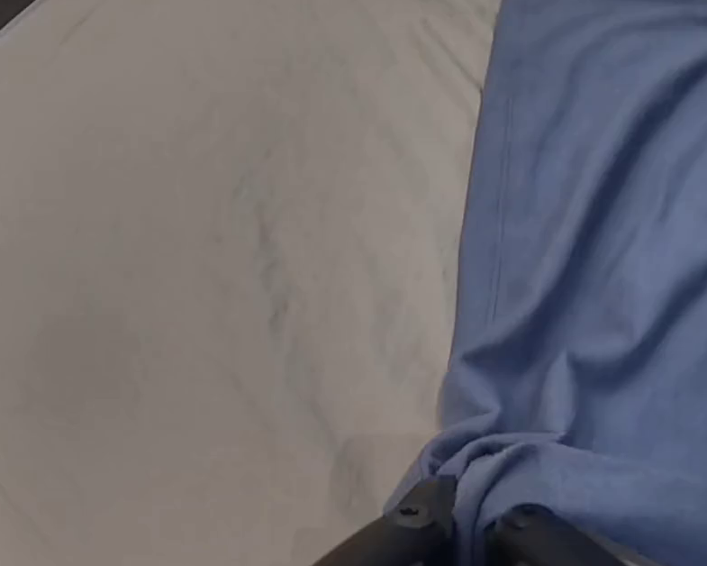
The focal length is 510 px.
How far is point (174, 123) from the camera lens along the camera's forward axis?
348mm

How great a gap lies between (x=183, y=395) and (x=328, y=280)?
0.087m

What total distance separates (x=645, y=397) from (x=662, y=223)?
9.6cm

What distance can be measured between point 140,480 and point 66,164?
0.835 ft

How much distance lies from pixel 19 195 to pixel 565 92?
0.401 metres

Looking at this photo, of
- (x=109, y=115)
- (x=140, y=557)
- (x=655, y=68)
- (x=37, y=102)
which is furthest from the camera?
(x=37, y=102)

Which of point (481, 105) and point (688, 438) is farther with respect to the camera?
point (481, 105)

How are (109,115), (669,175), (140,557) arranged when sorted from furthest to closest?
(109,115), (669,175), (140,557)

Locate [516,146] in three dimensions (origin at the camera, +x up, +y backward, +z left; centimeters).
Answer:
(7.8, -27.4, -9.1)

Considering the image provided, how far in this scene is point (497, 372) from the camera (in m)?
0.197

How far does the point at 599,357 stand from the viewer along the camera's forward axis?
0.187 metres

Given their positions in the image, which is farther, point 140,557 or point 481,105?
point 481,105

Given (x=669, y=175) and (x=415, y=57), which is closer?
(x=669, y=175)

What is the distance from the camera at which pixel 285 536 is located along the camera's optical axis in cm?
18.4

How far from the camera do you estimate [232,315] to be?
0.245 m

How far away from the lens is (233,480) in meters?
0.200

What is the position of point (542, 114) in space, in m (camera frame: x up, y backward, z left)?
(0.104, -0.286, -0.113)

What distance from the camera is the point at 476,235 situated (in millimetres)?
242

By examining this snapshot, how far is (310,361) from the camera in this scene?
22.4cm

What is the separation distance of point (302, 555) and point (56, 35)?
62.9cm

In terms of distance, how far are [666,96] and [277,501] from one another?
0.321 meters

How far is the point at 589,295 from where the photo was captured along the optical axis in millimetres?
210

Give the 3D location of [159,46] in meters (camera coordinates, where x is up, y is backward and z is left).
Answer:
(0.214, -0.432, 0.190)
